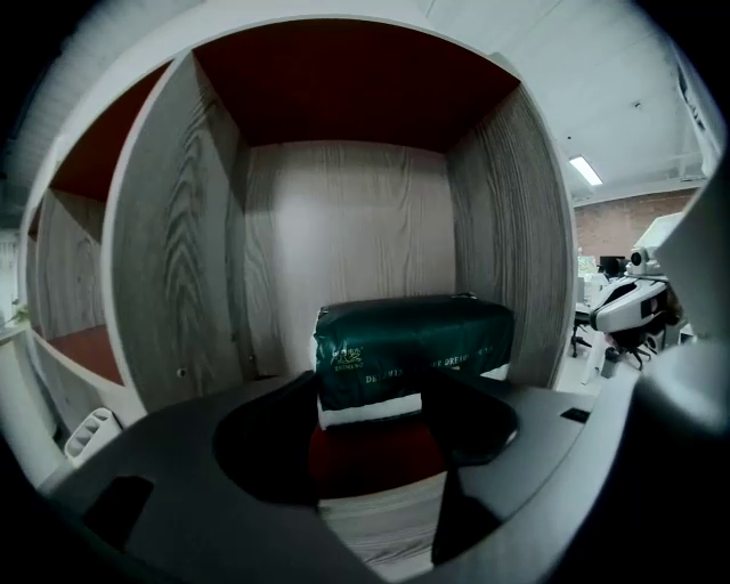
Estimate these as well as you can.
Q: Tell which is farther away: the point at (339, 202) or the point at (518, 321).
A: point at (339, 202)
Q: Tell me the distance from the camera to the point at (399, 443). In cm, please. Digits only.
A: 9.1
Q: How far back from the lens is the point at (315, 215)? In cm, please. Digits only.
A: 16.9
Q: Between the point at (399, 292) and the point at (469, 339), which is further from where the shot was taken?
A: point at (399, 292)
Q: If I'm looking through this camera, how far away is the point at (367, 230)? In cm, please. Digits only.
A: 17.9
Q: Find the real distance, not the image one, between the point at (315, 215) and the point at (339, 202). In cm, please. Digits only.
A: 2.9
